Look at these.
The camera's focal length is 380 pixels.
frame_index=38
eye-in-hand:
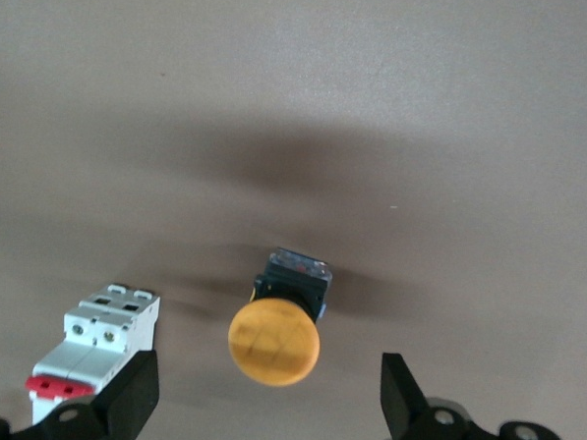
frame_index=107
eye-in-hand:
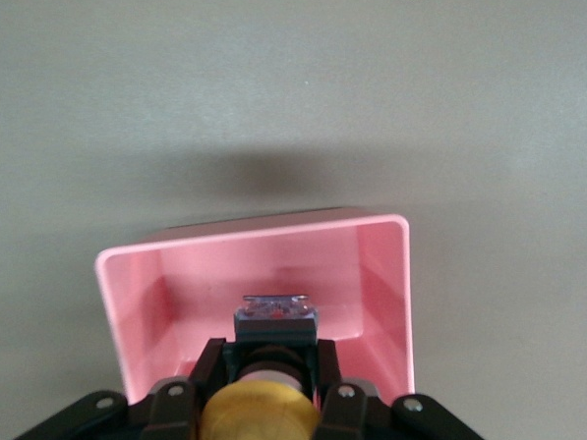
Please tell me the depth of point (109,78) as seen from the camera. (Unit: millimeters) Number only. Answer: 224
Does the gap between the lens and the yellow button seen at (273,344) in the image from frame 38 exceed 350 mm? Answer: No
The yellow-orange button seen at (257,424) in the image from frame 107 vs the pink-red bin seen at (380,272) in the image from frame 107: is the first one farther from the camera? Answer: No
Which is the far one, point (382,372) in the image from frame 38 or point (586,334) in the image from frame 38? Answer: point (586,334) in the image from frame 38
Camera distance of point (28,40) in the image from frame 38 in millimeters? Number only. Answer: 209
